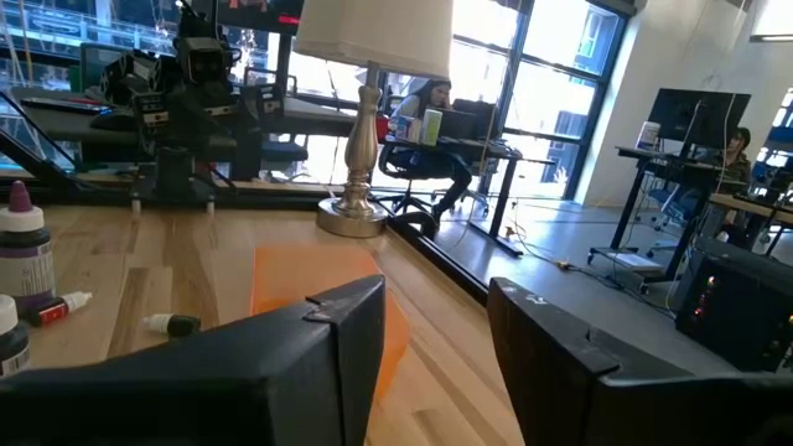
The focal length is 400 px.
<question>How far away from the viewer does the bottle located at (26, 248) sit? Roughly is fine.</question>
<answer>34 centimetres</answer>
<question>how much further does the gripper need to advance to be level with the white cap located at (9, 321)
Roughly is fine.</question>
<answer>10 centimetres</answer>
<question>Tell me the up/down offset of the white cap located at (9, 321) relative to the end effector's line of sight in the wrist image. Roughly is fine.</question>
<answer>down by 8 centimetres</answer>
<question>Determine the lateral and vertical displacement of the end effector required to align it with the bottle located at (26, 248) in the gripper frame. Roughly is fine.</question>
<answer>left by 33 centimetres / down by 8 centimetres</answer>
